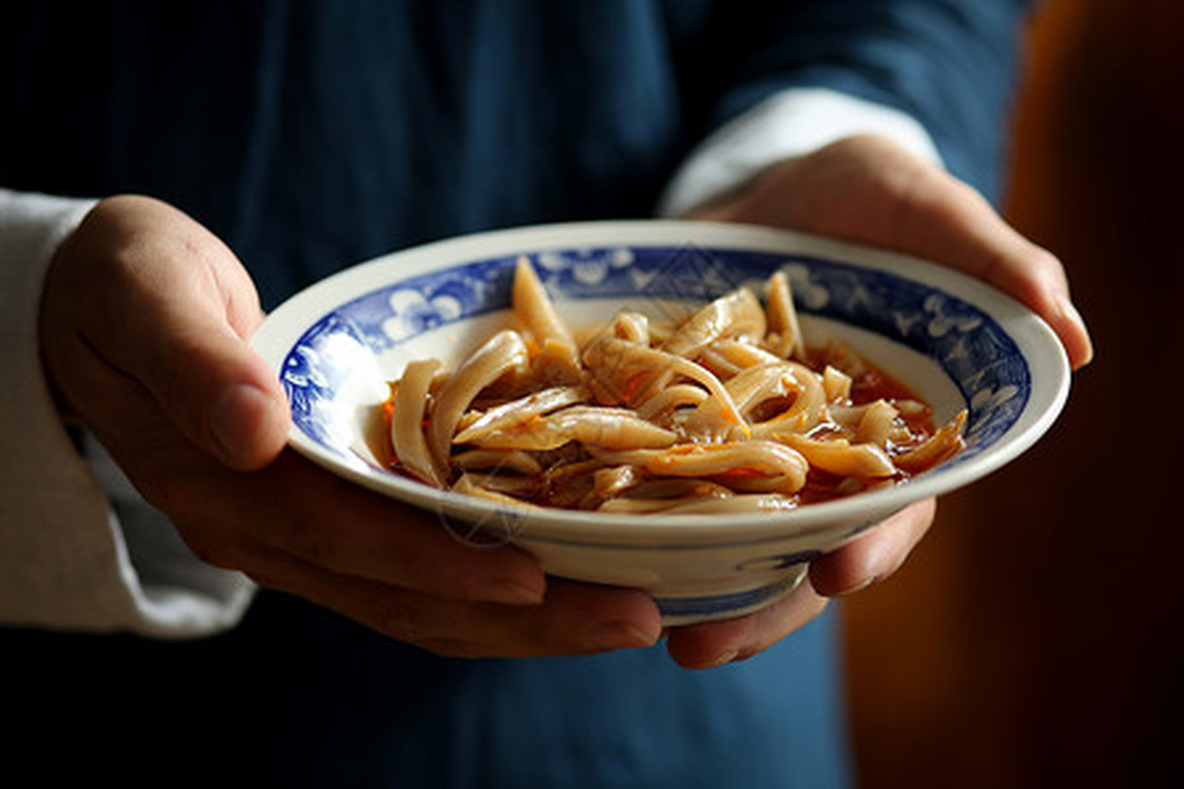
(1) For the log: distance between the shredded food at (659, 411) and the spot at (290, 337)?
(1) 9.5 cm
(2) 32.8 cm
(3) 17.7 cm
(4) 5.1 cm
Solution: 1
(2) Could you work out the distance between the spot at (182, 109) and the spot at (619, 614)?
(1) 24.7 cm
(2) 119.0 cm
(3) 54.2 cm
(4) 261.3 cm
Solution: 1
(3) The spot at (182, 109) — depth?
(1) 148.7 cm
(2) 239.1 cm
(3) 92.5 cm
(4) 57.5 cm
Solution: 4
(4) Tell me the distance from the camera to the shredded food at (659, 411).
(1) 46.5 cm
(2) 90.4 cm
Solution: 1
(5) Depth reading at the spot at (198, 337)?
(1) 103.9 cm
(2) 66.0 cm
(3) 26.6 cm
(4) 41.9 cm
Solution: 4
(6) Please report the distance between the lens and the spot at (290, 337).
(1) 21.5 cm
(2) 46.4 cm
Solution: 2
